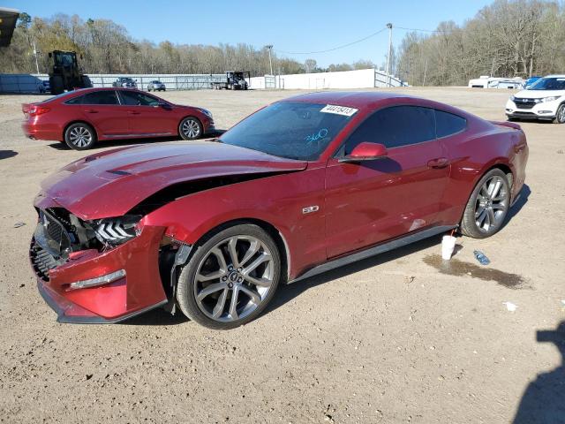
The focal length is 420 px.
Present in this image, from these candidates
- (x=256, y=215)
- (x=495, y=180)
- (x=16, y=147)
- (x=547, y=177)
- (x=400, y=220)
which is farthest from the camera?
(x=16, y=147)

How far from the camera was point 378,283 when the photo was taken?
12.0ft

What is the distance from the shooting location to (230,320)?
2.97m

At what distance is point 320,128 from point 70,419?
2.65m

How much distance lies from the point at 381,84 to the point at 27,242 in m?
66.4

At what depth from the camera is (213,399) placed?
7.77 ft

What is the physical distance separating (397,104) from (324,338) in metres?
2.21

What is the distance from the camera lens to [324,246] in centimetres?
328

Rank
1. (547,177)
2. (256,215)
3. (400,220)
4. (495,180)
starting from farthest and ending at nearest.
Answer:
(547,177) → (495,180) → (400,220) → (256,215)

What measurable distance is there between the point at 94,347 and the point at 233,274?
3.39ft

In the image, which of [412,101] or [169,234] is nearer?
[169,234]

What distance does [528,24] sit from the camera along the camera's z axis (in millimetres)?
77000

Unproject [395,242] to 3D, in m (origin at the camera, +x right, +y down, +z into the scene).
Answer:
(1.01, 0.27, 3.79)

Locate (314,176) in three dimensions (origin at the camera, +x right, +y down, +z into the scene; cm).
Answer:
(24, -27, 313)

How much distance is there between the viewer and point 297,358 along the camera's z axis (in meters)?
2.72

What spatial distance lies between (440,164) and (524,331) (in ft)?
5.31

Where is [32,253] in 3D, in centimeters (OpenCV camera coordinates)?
(-189, 31, 319)

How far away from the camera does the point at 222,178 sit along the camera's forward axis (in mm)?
2871

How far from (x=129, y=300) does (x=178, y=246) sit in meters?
0.44

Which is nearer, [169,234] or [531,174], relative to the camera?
[169,234]

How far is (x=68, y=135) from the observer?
33.2ft

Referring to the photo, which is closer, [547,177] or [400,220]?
[400,220]

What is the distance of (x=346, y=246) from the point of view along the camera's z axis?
3.44m
